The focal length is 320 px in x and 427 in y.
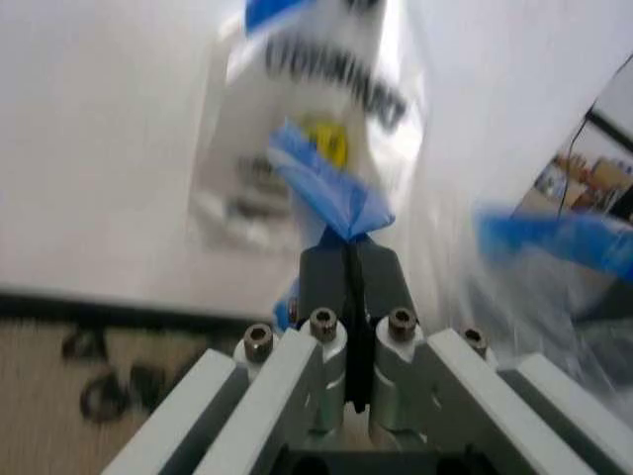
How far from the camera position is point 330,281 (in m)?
0.106

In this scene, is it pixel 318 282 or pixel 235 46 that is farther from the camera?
pixel 235 46

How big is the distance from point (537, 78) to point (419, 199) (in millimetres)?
235

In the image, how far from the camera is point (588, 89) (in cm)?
57.1

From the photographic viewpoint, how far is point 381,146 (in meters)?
0.425

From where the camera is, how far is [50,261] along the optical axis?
18.05 inches

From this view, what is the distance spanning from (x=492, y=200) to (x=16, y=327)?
85.0cm

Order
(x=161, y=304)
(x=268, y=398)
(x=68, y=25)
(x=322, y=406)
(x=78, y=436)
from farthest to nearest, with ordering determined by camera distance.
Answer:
(x=161, y=304)
(x=78, y=436)
(x=68, y=25)
(x=322, y=406)
(x=268, y=398)

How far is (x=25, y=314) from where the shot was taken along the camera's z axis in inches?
19.23

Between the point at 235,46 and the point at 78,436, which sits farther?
the point at 78,436

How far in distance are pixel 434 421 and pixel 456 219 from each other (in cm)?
63.6

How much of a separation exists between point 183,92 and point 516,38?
0.479m

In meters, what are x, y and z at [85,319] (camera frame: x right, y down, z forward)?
(-0.377, 0.095, 0.524)

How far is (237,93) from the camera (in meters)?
0.360

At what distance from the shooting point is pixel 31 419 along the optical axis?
1.431ft

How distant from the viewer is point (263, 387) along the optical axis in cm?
6.9

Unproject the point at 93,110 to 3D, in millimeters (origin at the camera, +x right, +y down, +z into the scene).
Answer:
(-261, -117, 375)
